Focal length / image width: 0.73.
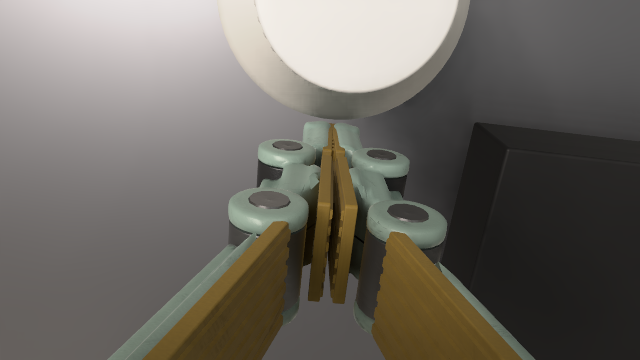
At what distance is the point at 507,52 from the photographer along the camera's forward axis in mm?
330

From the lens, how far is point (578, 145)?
276 millimetres

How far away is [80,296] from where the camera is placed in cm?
40.5

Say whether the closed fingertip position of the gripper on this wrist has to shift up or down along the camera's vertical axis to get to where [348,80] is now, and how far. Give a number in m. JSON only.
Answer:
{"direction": "up", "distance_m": 0.022}

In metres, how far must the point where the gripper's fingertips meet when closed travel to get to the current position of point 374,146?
0.161

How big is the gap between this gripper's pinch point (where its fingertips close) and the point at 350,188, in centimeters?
6.0

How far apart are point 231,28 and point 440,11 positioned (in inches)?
4.12

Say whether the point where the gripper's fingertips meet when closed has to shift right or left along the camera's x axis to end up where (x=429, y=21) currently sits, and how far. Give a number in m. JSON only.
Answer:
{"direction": "right", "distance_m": 0.023}

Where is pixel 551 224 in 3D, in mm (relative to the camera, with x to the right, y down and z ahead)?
(130, 25, 266)

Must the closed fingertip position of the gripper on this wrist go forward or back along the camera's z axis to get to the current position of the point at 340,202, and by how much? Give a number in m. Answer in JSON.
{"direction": "back", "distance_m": 0.065}

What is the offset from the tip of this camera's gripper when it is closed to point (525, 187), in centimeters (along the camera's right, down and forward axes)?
(10.8, 0.8, 5.8)

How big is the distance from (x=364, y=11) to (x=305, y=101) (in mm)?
87

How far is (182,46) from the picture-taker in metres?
0.331

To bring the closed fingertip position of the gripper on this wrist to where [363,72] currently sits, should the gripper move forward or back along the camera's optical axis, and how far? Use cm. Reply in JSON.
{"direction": "back", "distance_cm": 8.1}

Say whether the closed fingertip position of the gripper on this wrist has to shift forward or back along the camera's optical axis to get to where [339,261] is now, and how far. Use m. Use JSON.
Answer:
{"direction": "back", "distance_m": 0.066}

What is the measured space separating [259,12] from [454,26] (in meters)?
0.103

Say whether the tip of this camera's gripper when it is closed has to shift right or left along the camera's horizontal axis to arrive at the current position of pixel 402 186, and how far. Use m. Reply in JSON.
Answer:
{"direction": "right", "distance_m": 0.026}

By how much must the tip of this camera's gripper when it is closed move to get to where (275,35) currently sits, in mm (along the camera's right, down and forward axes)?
(-15, -32, -83)

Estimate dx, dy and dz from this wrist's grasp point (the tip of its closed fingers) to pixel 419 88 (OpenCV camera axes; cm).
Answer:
(4.0, -3.6, 0.6)

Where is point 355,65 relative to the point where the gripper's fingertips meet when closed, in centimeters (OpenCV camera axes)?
(0.5, -2.5, -8.1)
